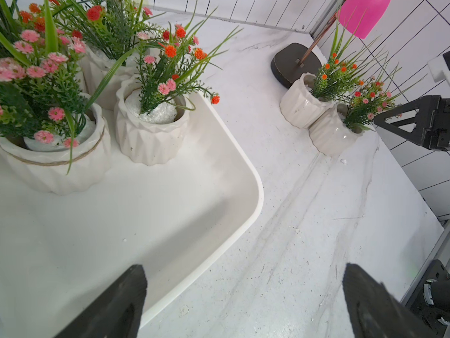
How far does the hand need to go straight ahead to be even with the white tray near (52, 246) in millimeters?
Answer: 93 mm
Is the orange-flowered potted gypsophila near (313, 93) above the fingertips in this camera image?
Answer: yes
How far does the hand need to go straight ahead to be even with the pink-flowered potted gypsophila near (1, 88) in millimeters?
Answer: 75 mm
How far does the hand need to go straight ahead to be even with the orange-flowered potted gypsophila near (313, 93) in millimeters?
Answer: 398 mm
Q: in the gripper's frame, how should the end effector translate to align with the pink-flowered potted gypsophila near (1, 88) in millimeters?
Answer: left: 150 mm, then up: 61 mm
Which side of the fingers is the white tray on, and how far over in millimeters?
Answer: left: 193 mm
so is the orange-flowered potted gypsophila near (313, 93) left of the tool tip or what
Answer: no
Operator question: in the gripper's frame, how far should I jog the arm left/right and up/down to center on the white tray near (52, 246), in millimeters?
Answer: left: 193 mm, then down: 91 mm
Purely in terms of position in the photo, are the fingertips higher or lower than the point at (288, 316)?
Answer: higher
